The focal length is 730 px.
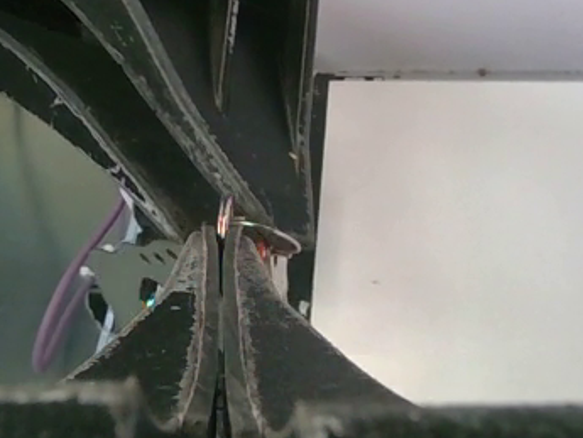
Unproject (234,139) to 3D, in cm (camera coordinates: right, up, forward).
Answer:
(-1.4, 1.9, 16.8)

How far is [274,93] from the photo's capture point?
0.183 meters

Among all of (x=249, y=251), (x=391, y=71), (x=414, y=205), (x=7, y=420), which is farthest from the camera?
(x=391, y=71)

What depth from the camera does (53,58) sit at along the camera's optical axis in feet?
0.595

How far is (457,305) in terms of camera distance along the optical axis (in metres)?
0.582

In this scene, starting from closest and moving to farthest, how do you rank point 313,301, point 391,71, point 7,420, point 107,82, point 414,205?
point 7,420 < point 107,82 < point 313,301 < point 414,205 < point 391,71

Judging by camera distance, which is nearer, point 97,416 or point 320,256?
point 97,416

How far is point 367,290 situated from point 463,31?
0.314 metres

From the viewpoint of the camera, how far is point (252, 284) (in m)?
0.114

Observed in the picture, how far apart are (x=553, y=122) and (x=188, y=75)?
0.579 meters

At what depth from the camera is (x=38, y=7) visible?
18.7cm

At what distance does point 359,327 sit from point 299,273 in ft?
0.218

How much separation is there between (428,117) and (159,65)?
1.830 ft

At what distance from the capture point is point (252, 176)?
16.5cm

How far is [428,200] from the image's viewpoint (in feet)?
2.101

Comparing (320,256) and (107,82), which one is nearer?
(107,82)

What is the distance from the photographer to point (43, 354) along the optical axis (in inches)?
22.44

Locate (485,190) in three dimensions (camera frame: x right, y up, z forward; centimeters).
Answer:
(16.5, 2.6, 64.3)

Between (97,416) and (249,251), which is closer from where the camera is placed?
(97,416)

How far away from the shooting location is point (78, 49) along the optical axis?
185mm

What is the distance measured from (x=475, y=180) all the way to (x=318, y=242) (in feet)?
0.493

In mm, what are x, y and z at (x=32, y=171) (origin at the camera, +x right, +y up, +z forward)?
(-251, 46, 686)

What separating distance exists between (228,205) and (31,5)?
0.258 ft
